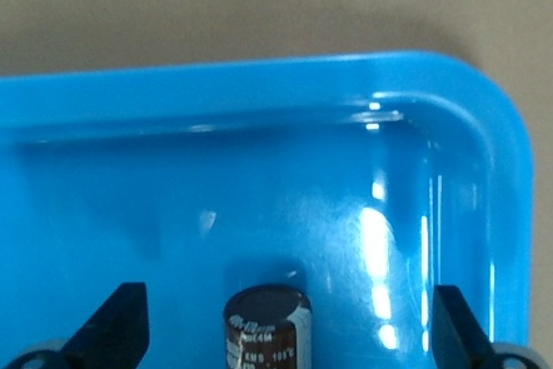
On the wrist cam picture, the blue tray located at (362, 181) is away from where the fingers aim, vertically, by 4.3 cm up.
The off-center distance of the blue tray located at (362, 181) from the gripper centerline is 2.5 cm to the right.
The side-to-side move that centers the gripper on the dark brown cylindrical capacitor located at (268, 317) is 0.7 cm to the left.
Projected onto the approach axis, the distance from the fingertips to the blue tray located at (362, 181) comes to 1.0 cm.
